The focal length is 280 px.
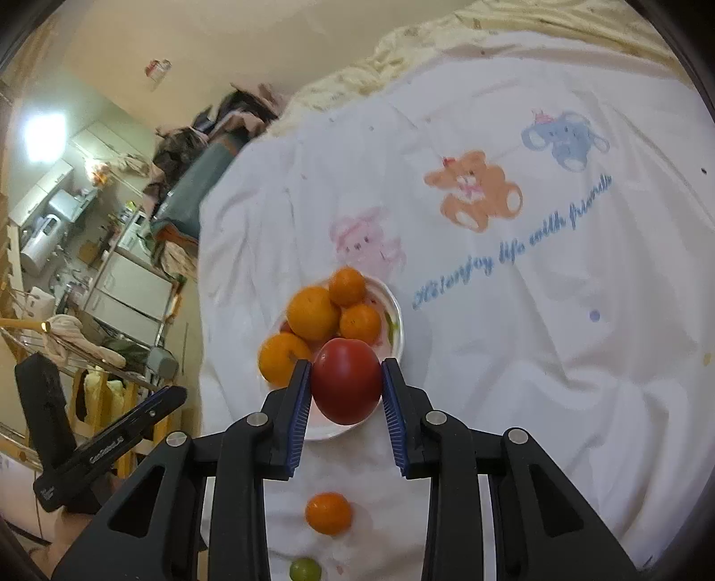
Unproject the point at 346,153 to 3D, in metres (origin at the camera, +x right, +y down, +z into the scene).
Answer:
(0.000, -0.283, 0.490)

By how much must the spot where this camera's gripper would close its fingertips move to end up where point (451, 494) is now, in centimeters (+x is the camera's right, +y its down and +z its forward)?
(2.2, 0.7, -8.3)

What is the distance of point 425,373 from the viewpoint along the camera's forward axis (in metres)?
0.232

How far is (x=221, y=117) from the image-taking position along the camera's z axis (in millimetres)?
1005

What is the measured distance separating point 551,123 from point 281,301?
0.473m

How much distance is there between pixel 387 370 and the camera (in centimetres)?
10.9

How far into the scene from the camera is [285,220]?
0.490 meters

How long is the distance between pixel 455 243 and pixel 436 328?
9.4cm

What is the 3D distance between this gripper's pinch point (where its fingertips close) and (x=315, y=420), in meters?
0.171

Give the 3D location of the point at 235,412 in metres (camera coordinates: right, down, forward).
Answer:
(-0.152, 0.157, 0.330)

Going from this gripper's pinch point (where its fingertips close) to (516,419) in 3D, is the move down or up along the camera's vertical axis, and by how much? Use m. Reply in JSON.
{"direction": "down", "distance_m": 0.057}

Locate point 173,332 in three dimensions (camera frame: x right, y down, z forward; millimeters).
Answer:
(-1487, 298, 2018)

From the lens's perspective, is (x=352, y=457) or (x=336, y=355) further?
(x=352, y=457)

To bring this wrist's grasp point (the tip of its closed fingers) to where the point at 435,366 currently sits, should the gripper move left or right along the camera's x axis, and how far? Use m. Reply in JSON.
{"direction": "right", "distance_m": 0.076}

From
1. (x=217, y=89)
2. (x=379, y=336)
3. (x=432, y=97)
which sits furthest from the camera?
(x=217, y=89)

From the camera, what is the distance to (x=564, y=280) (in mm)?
186

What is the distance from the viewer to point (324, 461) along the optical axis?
0.808 ft

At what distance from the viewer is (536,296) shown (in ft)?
0.654

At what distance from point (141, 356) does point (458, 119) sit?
253.6cm

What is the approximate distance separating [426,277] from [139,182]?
3292 mm

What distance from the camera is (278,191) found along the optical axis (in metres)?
0.567

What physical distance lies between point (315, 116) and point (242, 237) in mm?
399

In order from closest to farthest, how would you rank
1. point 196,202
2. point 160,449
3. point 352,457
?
point 160,449
point 352,457
point 196,202

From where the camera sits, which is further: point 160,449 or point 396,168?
point 396,168

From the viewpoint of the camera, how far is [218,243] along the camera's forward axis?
0.535m

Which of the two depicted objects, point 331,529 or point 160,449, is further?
point 331,529

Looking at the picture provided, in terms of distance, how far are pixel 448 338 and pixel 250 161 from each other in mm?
691
